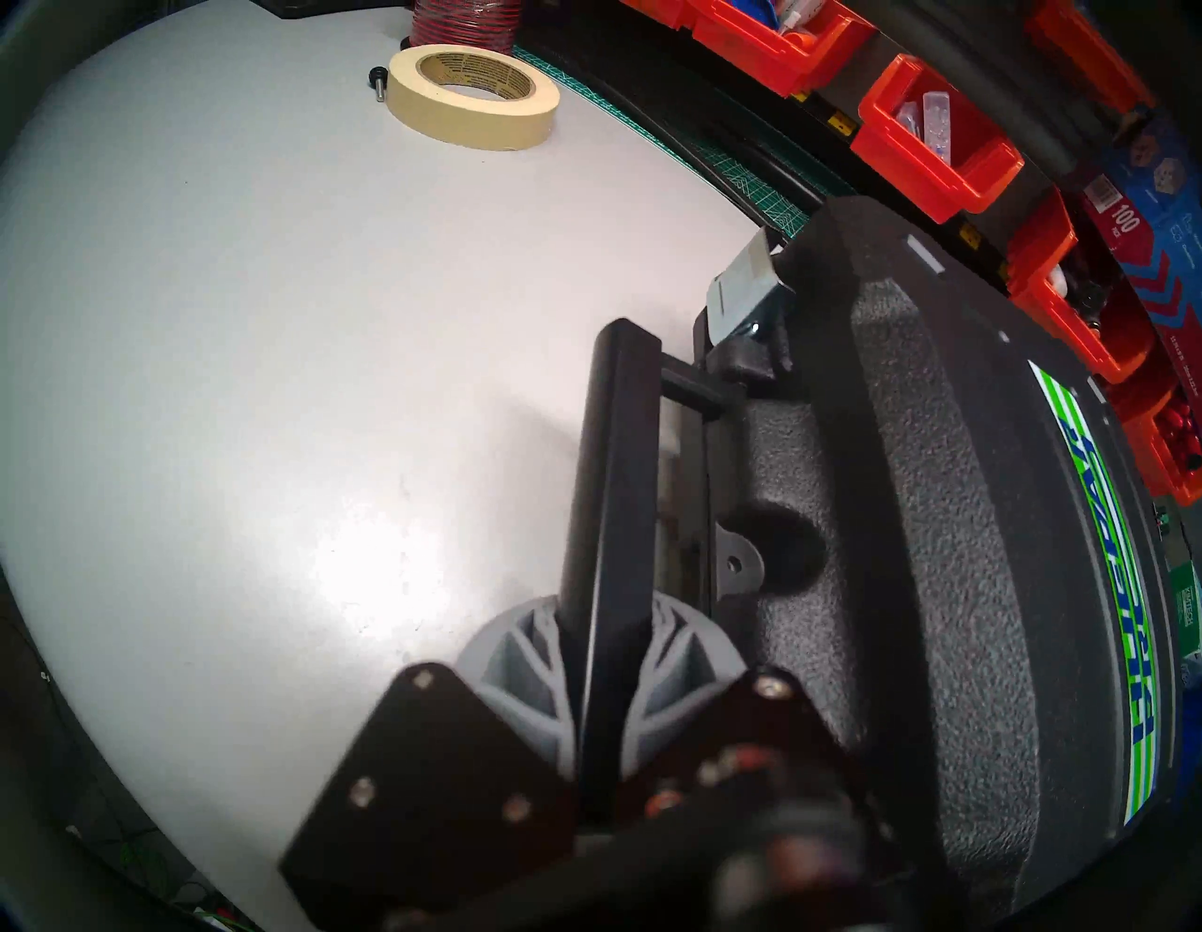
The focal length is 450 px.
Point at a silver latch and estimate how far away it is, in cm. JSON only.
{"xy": [742, 292], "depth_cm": 16.3}
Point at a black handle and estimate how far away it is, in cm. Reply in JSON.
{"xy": [611, 521], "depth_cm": 10.9}
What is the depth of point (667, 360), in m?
0.146
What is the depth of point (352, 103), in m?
0.248
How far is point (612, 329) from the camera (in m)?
0.139
